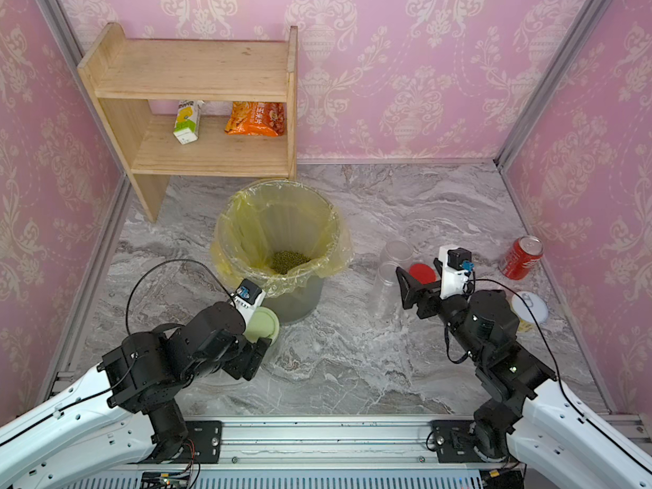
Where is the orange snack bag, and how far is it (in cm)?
(247, 118), 96.6 cm
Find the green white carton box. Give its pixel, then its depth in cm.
(186, 129), 94.3 cm
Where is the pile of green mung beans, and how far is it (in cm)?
(279, 260), 98.5 cm
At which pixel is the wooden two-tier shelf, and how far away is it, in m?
(173, 108), 0.990 m
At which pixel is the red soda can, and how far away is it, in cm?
(524, 252), 90.0 cm
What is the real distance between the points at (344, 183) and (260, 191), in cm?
42.7
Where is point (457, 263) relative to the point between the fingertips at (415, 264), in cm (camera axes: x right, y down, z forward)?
2.6, -2.6, -14.1
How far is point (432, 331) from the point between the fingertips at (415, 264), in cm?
20.6
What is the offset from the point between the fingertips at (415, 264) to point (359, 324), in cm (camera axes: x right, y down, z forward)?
-9.6, 15.5, 11.0
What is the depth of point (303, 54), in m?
0.98
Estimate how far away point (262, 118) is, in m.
0.97
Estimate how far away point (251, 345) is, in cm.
61.6
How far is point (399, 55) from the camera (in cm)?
98.0
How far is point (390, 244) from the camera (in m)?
0.90
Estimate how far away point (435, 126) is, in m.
1.17
